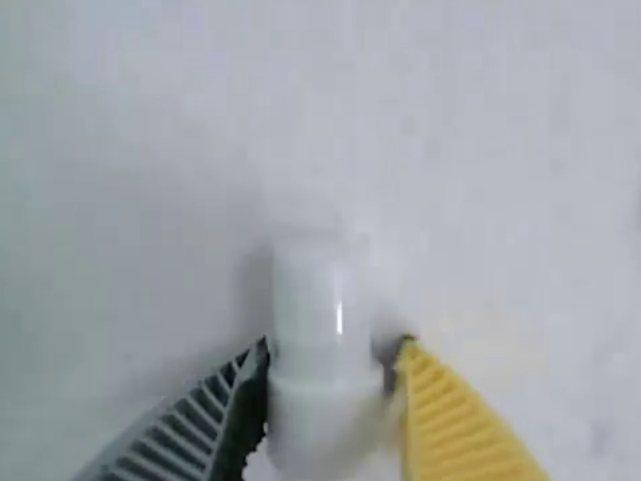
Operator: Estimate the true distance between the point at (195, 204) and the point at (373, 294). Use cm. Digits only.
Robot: 4.3
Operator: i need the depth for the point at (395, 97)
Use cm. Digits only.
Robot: 12.4
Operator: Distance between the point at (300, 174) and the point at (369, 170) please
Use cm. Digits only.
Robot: 1.4
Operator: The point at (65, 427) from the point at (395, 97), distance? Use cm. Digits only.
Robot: 10.5
